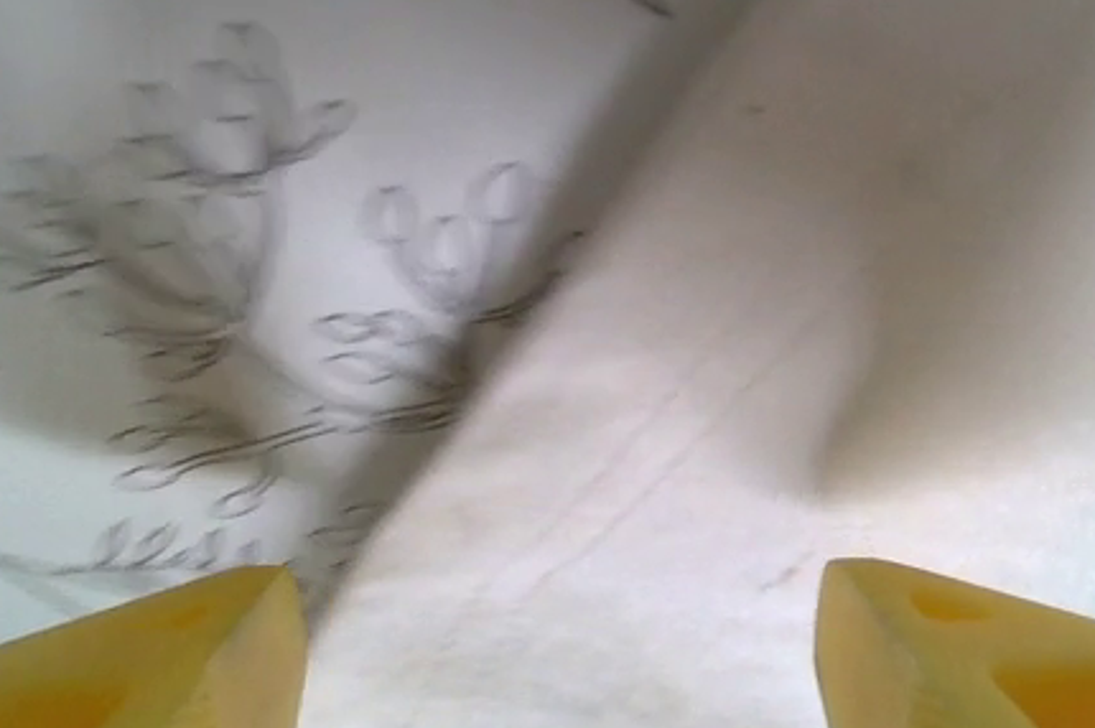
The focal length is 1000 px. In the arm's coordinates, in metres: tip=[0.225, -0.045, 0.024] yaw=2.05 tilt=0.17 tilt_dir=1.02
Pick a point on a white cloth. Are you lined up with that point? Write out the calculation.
White cloth: pixel (966, 286)
Spot straight below the gripper: (548, 506)
Error right in the image ≈ 0.040 m
Error up in the image ≈ 0.024 m
Image right, in the arm's axes = (cos(yaw), sin(yaw)) = (cos(2.05), sin(2.05)) = (-0.461, 0.887)
Image up, in the arm's axes = (-sin(yaw), cos(yaw)) = (-0.887, -0.461)
Move = error right × image right + error up × image up = 0.040 × (-0.461, 0.887) + 0.024 × (-0.887, -0.461) = (-0.040, 0.024) m
Goal = tip + move = (0.225, -0.045) + (-0.040, 0.024) = (0.185, -0.021) m
Distance to move = √((-0.040)² + 0.024²) = 0.047 m
Lined up (within 0.02 m)? 0.047 ≥ 0.02, so no
